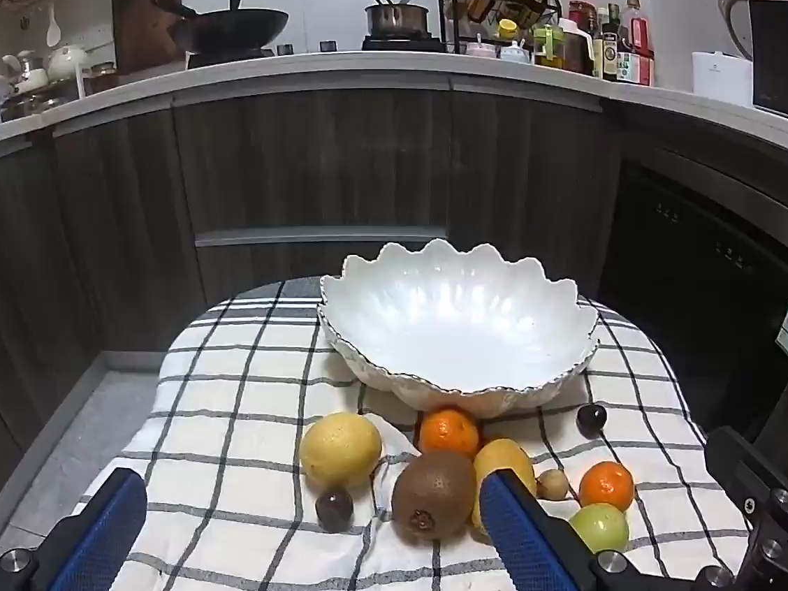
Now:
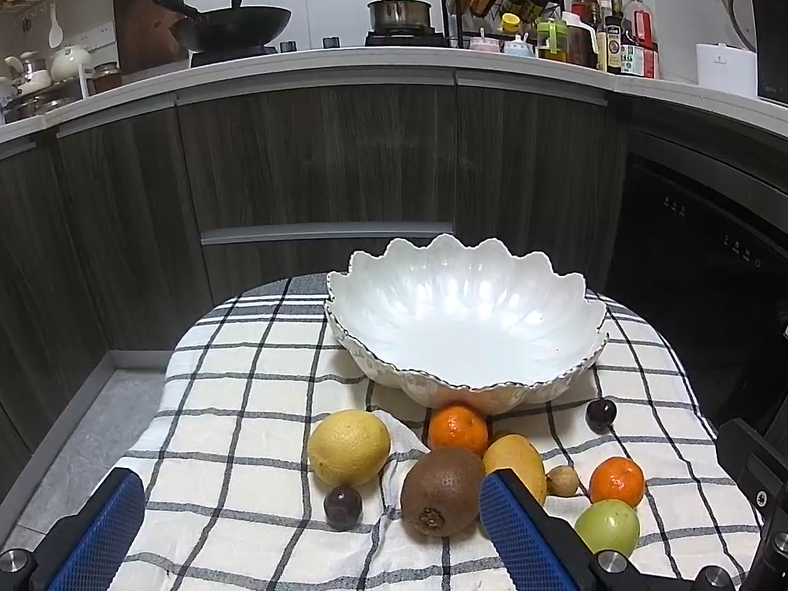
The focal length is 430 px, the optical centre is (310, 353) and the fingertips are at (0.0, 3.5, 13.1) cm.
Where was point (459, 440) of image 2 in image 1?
[450, 443]
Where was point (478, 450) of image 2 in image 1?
[469, 453]
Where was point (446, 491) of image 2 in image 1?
[437, 494]
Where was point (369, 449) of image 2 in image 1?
[361, 452]
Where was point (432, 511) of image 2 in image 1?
[422, 513]
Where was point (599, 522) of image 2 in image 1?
[589, 526]
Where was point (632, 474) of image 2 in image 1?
[622, 478]
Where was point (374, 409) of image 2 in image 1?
[366, 412]
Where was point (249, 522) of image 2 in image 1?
[240, 523]
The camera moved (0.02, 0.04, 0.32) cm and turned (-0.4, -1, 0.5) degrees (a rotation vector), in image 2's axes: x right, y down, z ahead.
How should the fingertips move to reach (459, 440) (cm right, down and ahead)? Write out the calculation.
Match in image 1: (450, 443)
Lens distortion: small
Without the rotation = (450, 443) rotated by (0.4, 1, -0.5) degrees = (459, 439)
Shift in y = 439 - 440 = -1 px, too small to triangulate
Depth ≈ 29.5 cm
Right of the camera ≈ 10.8 cm
Down from the camera ≈ 6.3 cm
From the fingertips = (right, down, depth) - fingertips = (10.8, 6.3, 29.5) - (0.0, 3.5, 13.1) = (10.8, 2.8, 16.4) cm
If I closed now, would that point be between the fingertips? no
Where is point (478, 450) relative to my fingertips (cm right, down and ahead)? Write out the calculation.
Match in image 1: (469, 453)
Lens distortion: small
Without the rotation = (469, 453) rotated by (0.4, 1, -0.5) degrees = (478, 449)
Shift in y = 449 - 450 = -1 px, too small to triangulate
Depth ≈ 29.6 cm
Right of the camera ≈ 12.5 cm
Down from the camera ≈ 7.2 cm
From the fingertips = (right, down, depth) - fingertips = (12.5, 7.2, 29.6) - (0.0, 3.5, 13.1) = (12.5, 3.7, 16.5) cm
If I closed now, would that point be between the fingertips? no
